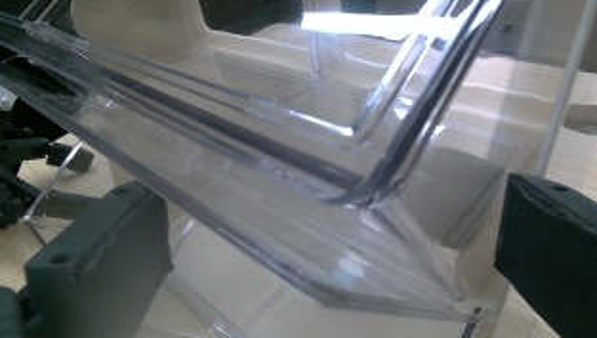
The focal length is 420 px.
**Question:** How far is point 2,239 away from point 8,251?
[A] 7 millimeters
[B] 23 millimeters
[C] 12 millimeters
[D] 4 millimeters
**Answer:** B

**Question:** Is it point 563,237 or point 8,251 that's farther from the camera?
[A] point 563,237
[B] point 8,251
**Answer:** B

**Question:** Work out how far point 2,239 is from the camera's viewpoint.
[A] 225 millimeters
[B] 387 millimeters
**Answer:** B

